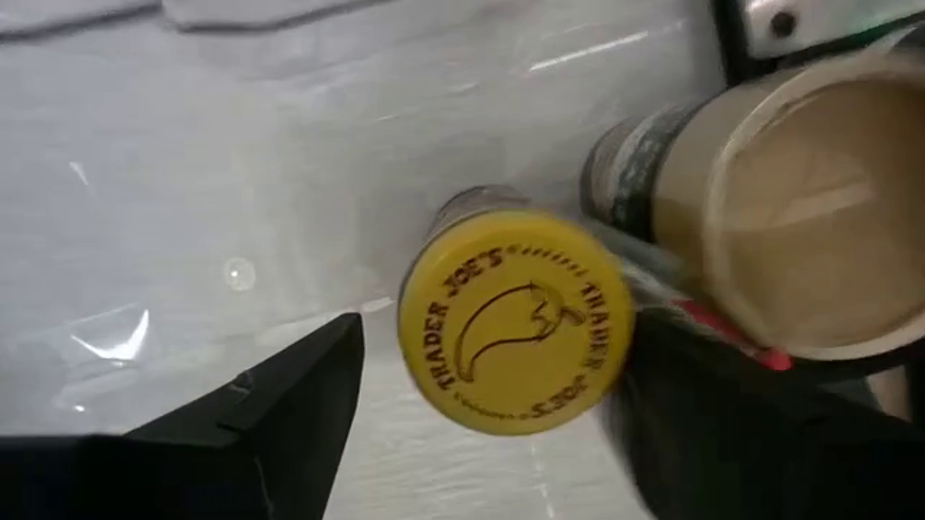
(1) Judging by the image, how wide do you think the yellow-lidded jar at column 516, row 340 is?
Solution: Approximately 48 millimetres
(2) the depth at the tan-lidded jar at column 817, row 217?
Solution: Approximately 95 millimetres
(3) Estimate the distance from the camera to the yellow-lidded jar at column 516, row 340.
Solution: Approximately 96 millimetres
